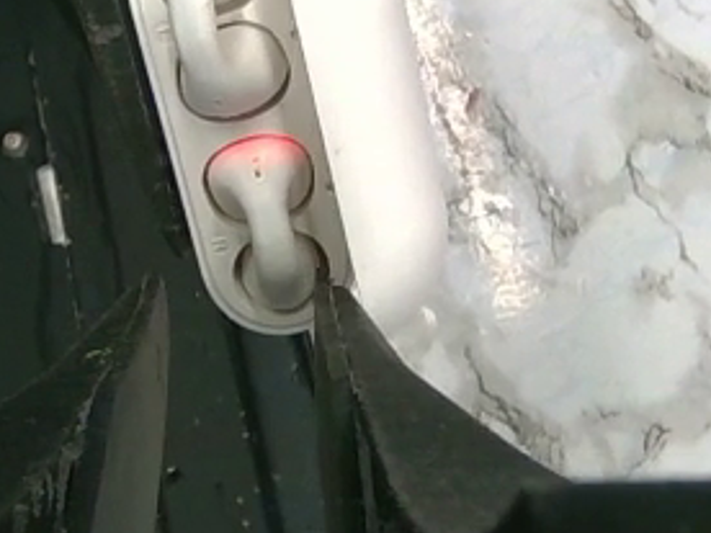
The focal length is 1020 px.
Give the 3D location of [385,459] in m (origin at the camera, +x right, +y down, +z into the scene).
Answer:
(0.002, 0.015, 0.084)

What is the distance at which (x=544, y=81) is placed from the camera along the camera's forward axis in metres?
0.440

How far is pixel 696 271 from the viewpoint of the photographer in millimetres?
426

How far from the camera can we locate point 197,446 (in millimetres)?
417

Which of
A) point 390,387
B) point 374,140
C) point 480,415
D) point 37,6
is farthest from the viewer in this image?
point 37,6

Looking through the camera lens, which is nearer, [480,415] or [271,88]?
[271,88]

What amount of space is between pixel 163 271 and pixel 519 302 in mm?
149

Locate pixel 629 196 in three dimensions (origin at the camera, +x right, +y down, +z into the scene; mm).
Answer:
(114, -30, 431)

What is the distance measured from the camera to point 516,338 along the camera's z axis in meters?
0.422

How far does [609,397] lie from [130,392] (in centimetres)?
33.5

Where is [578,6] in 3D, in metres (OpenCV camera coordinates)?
(0.098, -0.115, 0.445)

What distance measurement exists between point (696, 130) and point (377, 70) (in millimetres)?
339

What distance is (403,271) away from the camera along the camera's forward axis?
0.463 ft

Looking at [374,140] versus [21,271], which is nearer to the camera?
[374,140]

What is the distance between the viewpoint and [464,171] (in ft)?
1.423

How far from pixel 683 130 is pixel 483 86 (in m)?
0.086

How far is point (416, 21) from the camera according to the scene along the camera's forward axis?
44.5cm

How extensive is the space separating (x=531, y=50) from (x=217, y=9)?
12.90 inches

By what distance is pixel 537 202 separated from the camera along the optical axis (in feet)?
1.415

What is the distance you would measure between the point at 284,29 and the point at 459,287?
299 millimetres

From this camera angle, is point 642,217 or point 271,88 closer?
point 271,88

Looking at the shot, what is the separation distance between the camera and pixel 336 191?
0.139 meters

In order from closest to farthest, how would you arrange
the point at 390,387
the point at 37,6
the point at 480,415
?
the point at 390,387 → the point at 480,415 → the point at 37,6
